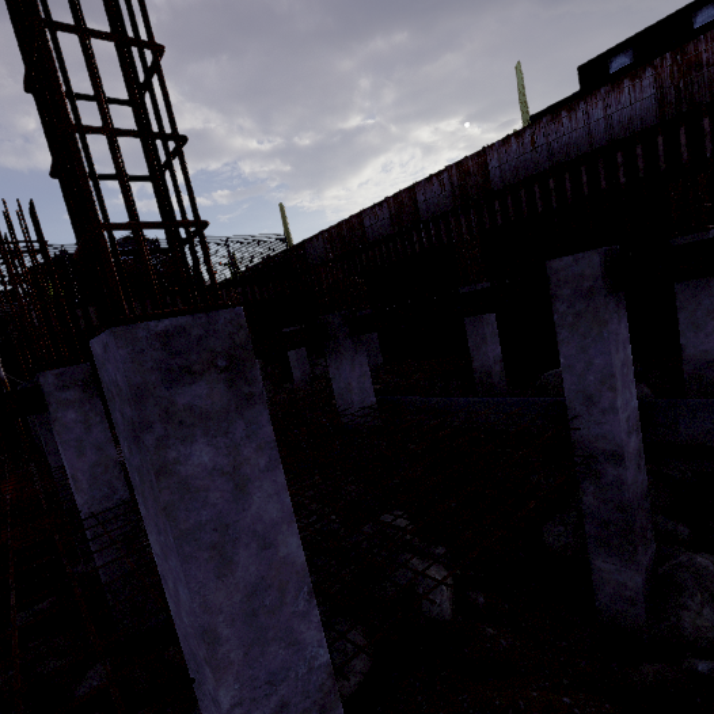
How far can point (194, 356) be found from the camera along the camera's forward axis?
2.03 metres

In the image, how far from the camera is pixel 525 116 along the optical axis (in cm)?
2837

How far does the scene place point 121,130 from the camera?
194cm

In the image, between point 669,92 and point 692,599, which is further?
point 669,92

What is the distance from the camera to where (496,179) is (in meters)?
18.5

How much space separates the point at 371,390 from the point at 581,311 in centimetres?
489

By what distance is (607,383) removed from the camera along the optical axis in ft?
17.0

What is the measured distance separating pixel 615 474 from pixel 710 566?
199 centimetres

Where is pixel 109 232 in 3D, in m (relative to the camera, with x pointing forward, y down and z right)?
(2.30, -0.64, -1.30)

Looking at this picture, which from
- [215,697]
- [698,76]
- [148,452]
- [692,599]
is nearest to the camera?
[148,452]

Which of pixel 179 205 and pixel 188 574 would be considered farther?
pixel 179 205

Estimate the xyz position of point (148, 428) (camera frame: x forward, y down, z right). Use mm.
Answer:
(1876, 318, -915)

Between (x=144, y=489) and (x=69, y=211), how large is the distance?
1.44 meters

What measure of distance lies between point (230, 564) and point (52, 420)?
16.8 ft

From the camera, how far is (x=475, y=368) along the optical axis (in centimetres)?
1258

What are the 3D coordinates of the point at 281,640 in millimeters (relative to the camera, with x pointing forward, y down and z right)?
(2192, 1492, -401)

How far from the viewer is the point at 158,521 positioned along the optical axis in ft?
6.77

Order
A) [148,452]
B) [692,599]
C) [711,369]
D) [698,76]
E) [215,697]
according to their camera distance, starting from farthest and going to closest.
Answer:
1. [698,76]
2. [711,369]
3. [692,599]
4. [215,697]
5. [148,452]

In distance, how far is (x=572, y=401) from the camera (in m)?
5.54

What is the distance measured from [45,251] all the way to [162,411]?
18.4 feet

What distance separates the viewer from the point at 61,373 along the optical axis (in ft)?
19.1

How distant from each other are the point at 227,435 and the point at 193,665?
1368 mm

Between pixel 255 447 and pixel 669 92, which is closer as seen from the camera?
pixel 255 447
